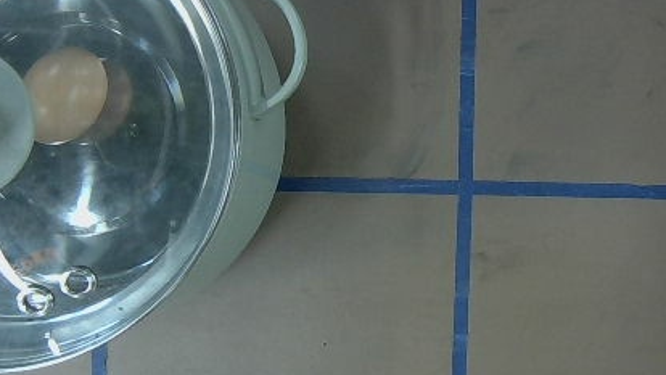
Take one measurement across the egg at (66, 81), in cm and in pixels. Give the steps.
Physical span ≈ 5.2 cm
Endpoints: (60, 48), (77, 136)
Span in the image = √((77 − 60)² + (136 − 48)²) = 90 px
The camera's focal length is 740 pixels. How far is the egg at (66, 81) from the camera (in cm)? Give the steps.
Depth = focal length × physical span ÷ span in the image = 740 × 5.2 ÷ 90 = 42.8 cm
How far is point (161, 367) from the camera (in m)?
0.505
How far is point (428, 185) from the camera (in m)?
0.505
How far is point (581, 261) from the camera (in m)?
0.511
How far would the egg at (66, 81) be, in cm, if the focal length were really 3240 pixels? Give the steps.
Depth = focal length × physical span ÷ span in the image = 3240 × 5.2 ÷ 90 = 187.2 cm
